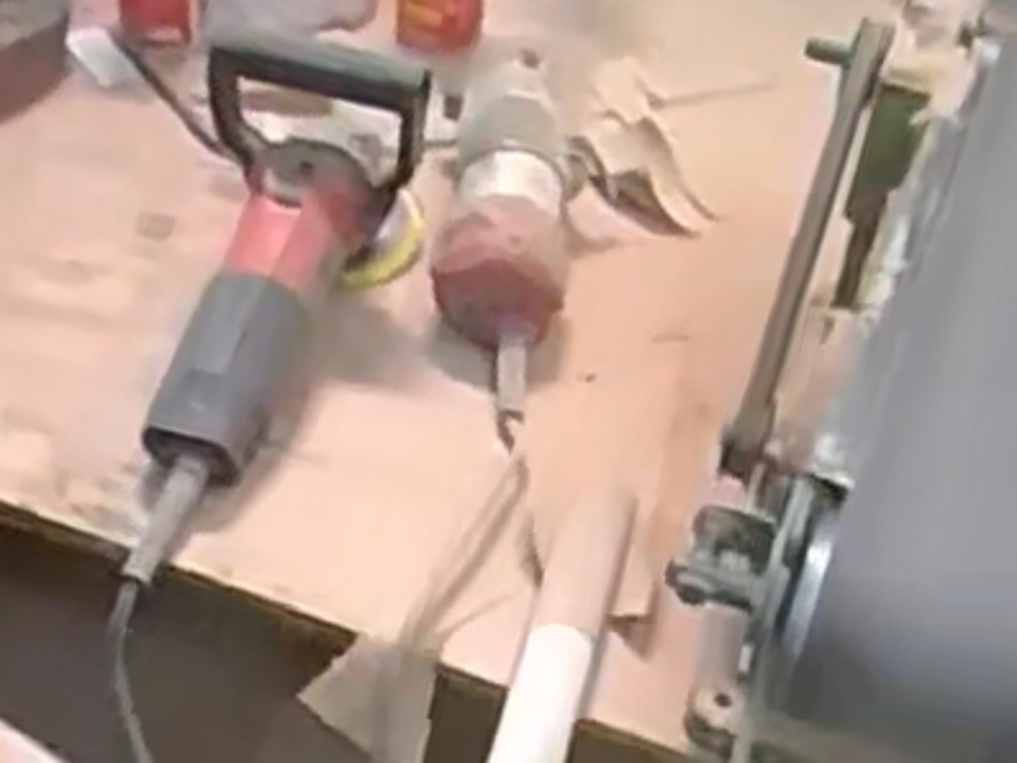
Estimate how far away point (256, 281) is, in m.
0.845
